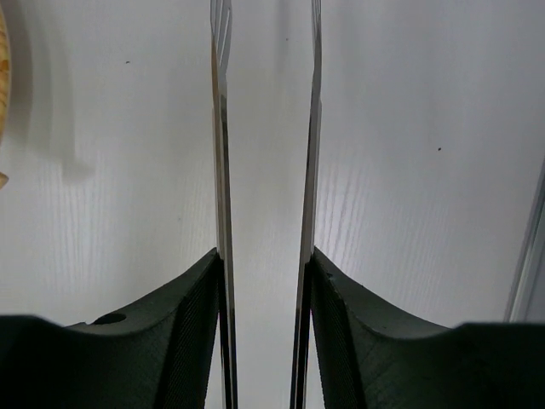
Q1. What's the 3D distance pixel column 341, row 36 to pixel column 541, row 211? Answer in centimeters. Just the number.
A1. 22.0

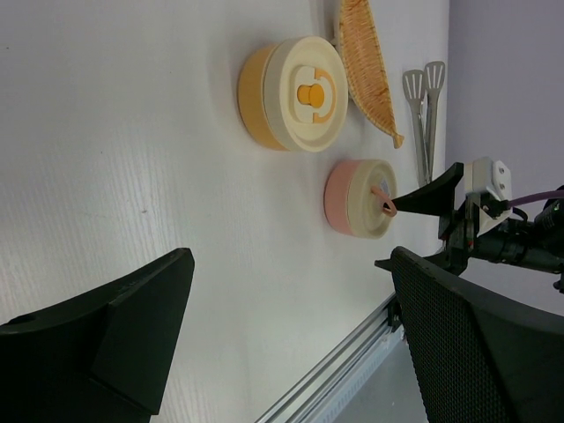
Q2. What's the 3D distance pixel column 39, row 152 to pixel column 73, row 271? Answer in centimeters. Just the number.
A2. 9.0

